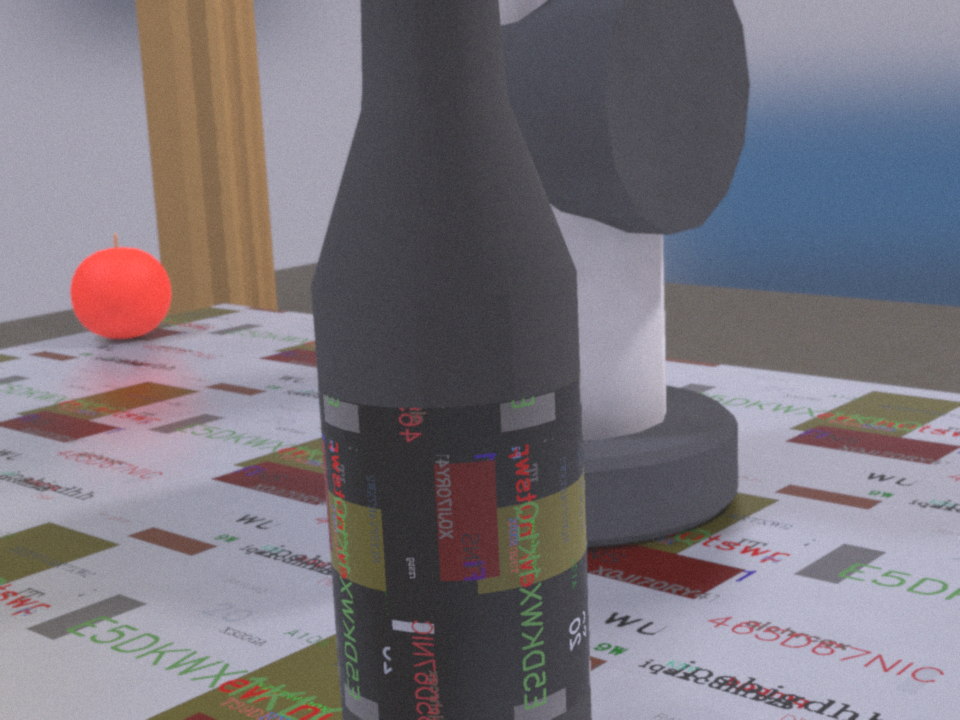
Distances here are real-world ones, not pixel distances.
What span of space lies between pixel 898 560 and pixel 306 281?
601.9cm

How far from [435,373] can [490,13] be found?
78 mm

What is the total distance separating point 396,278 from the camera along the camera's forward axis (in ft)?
0.976

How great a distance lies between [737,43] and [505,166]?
298mm

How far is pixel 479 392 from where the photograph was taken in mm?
301

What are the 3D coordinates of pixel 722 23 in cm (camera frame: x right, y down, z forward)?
(9.5, -13.2, 56.2)

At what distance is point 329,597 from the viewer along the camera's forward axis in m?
0.511

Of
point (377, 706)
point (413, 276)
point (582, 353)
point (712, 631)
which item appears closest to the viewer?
point (413, 276)

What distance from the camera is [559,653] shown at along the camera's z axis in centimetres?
32.2

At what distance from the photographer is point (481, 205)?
30.0 centimetres

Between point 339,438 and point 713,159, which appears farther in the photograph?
point 713,159

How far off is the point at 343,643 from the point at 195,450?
0.400 metres

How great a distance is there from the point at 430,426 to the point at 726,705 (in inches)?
6.41

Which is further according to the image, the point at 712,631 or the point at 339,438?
the point at 712,631

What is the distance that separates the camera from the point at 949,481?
0.608 m

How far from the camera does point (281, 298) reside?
6.026 metres

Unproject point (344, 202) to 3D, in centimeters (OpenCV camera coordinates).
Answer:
(-2.9, -3.4, 31.0)

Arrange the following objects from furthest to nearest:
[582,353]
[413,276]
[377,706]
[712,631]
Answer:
[582,353]
[712,631]
[377,706]
[413,276]

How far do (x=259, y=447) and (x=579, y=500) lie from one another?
16.14 inches

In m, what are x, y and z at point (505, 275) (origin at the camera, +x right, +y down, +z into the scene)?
(0.005, -0.018, 0.299)

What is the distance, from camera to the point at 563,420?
0.315 m

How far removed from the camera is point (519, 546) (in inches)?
12.22

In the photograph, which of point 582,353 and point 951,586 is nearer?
point 951,586
